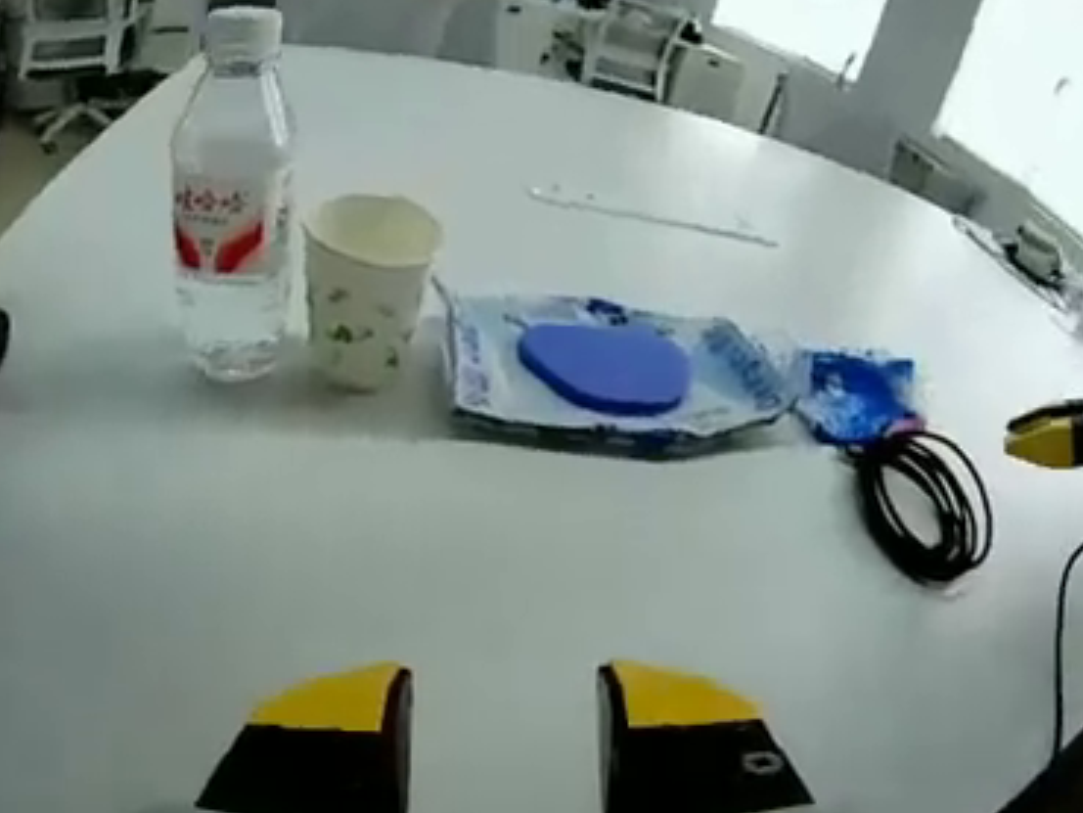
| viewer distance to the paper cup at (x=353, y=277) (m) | 0.26 |
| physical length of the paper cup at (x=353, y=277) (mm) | 96 |
